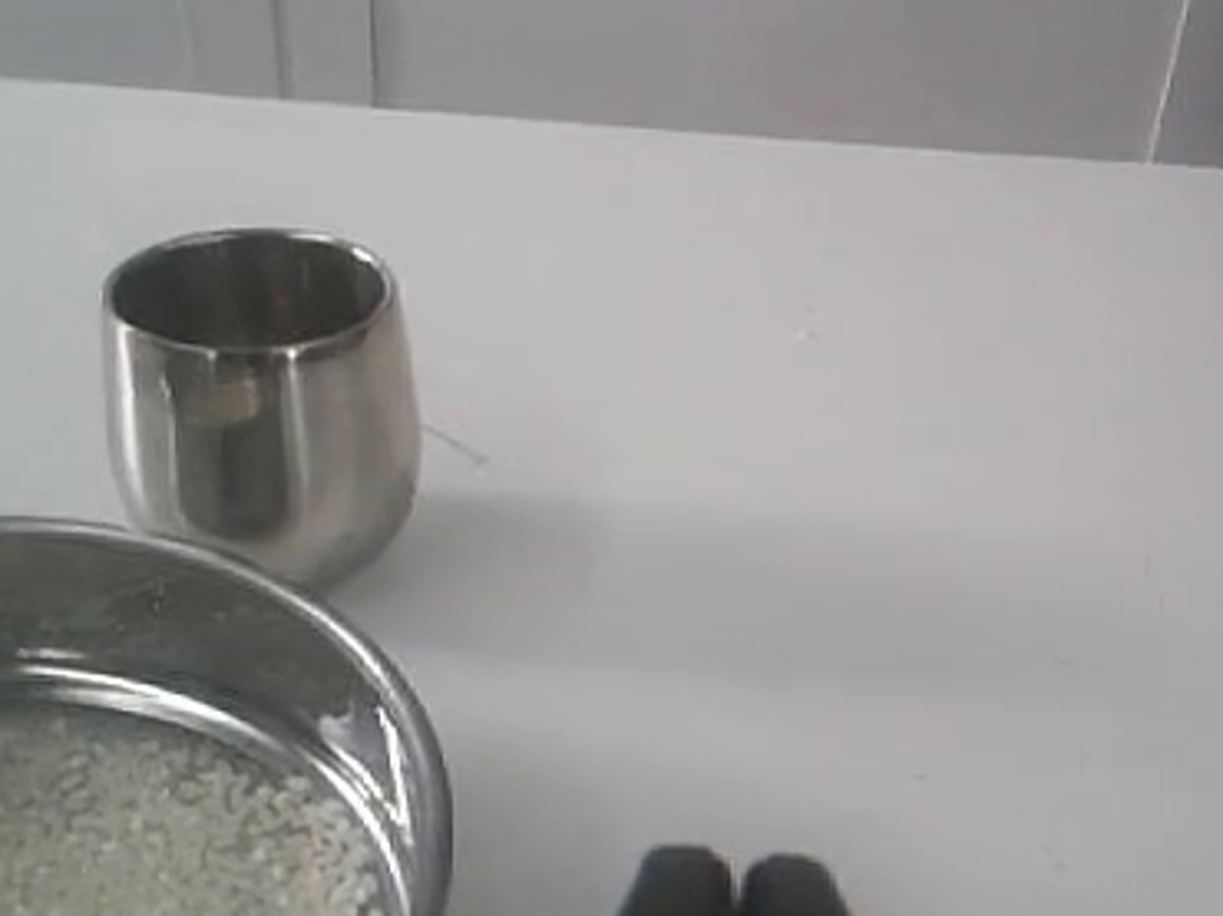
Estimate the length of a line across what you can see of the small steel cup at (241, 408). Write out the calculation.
True size ≈ 7.3 cm
Opposite edges: (109, 415), (416, 400)
Size in the image = √((416 − 109)² + (415 − 400)²) = 307 px
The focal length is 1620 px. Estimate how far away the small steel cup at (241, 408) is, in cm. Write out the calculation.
Distance from the camera = focal length × true size / size in the image = 1620 × 7.3 / 307 = 38.5 cm
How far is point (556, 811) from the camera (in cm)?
36.7
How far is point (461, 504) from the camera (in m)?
0.47
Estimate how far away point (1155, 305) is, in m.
0.61
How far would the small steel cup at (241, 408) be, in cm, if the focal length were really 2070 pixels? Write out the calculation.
Distance from the camera = focal length × true size / size in the image = 2070 × 7.3 / 307 = 49.2 cm
